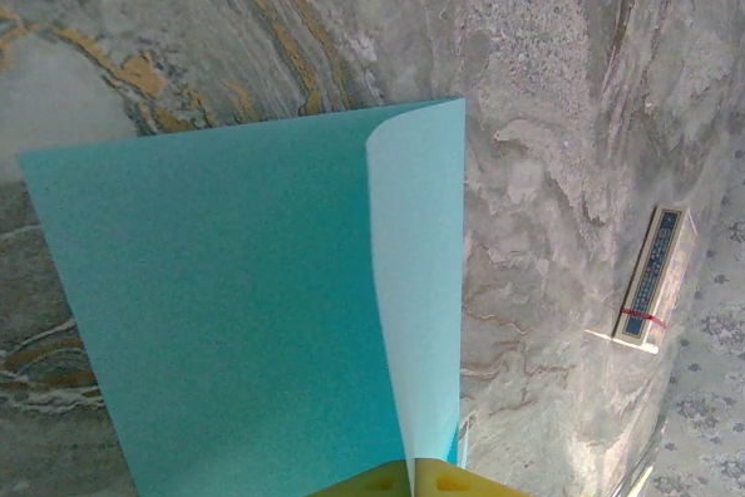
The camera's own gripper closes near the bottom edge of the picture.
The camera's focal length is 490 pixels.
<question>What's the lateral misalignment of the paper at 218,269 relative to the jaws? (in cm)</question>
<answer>left 3.3 cm</answer>
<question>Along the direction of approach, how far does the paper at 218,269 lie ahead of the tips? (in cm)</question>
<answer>0.7 cm</answer>
